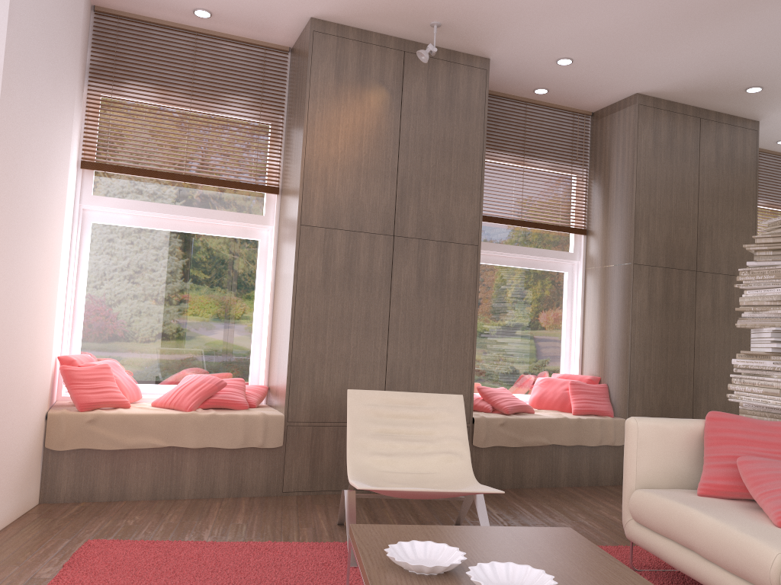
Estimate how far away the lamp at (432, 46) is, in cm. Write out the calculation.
Edges: (440, 23), (422, 62)
Real span ≈ 29.2 cm
Apparent span = √((440 − 422)² + (62 − 23)²) = 43 px
Focal length ≈ 680 px
Distance from the camera = focal length × real span / apparent span = 680 × 29.2 / 43 = 461.8 cm
